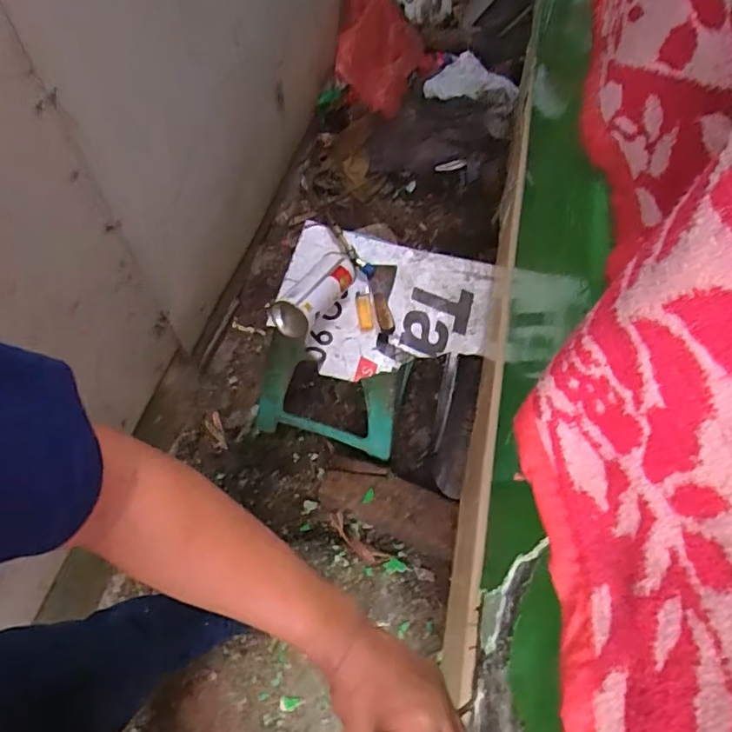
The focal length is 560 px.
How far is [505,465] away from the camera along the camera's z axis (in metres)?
1.110

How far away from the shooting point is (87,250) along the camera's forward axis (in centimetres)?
87.5

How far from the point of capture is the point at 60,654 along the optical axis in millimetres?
603

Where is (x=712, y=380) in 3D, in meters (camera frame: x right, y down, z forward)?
(0.129, 0.005, 0.209)

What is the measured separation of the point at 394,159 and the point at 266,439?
881 mm

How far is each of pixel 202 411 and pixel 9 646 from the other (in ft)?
2.637

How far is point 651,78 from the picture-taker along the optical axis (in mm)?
360

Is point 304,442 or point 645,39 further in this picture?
point 304,442

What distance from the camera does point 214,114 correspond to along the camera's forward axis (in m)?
1.288

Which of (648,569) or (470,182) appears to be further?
(470,182)

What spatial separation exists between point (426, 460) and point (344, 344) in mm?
510

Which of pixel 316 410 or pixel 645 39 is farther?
pixel 316 410

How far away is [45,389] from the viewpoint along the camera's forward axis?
0.323m

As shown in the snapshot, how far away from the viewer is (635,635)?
0.822 feet

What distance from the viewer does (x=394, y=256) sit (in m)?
1.002

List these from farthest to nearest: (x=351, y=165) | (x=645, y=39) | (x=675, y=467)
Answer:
1. (x=351, y=165)
2. (x=645, y=39)
3. (x=675, y=467)

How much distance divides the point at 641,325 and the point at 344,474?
1.067 metres

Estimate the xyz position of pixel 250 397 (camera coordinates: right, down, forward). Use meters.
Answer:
(-0.287, 0.079, 1.396)

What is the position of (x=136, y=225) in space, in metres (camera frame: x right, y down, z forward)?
(-0.514, -0.314, 1.253)

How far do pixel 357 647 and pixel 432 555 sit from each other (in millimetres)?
850

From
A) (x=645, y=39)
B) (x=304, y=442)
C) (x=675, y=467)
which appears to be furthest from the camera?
(x=304, y=442)

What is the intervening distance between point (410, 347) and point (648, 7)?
2.006 feet

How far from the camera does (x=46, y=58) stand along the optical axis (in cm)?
105.8
